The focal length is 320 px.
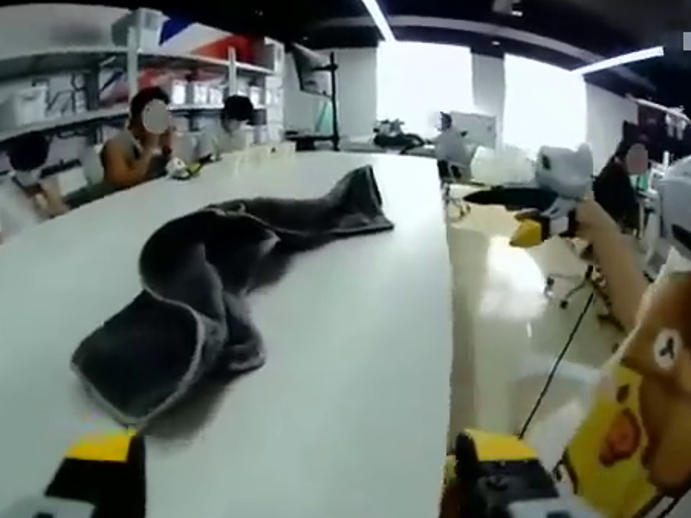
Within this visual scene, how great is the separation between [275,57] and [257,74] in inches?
26.44

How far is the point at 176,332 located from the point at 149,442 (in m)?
0.097

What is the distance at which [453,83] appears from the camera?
5.356m

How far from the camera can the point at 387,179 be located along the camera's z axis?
3.969 feet

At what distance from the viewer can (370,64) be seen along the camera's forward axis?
218.00 inches

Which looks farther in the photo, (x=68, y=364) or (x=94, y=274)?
(x=94, y=274)

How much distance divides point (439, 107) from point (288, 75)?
2.886 m

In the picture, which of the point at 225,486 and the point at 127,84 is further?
the point at 127,84

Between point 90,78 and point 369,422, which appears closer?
point 369,422

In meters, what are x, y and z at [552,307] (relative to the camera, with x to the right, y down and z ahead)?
(1.491, 0.309, 1.935)

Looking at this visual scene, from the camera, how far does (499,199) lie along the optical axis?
47.4cm

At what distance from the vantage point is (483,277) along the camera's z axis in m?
2.352

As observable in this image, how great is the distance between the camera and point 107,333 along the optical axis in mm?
229

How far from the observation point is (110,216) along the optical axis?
81.9 centimetres

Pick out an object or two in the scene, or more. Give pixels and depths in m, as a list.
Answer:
- big white oval worktop (324, 427): 0.211 m

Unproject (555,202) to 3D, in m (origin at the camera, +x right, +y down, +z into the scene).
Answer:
(0.287, -0.083, 0.366)

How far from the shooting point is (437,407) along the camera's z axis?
229 mm

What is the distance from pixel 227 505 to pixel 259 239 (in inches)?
11.64
